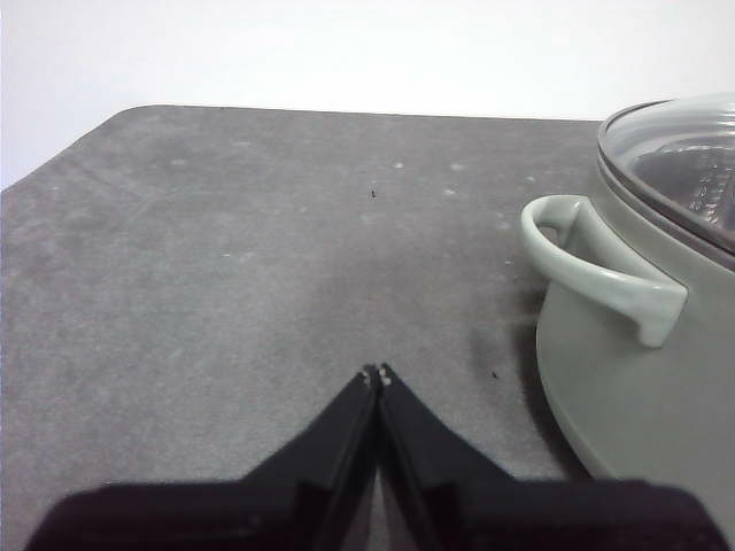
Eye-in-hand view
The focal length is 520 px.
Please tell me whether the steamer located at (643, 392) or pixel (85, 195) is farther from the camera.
pixel (85, 195)

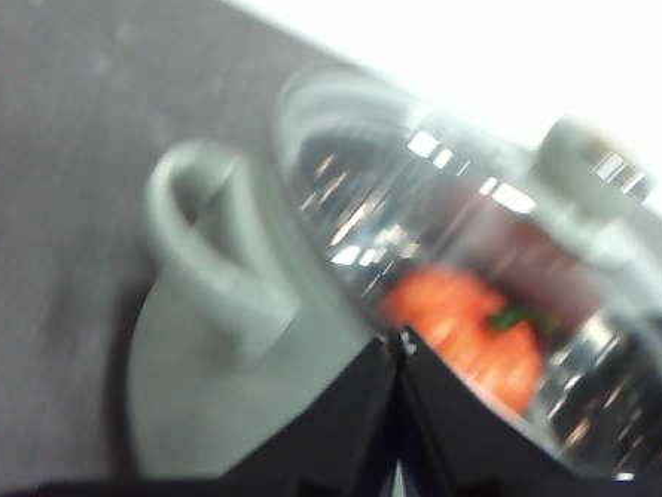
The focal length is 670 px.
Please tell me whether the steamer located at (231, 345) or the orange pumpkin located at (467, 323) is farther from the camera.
orange pumpkin

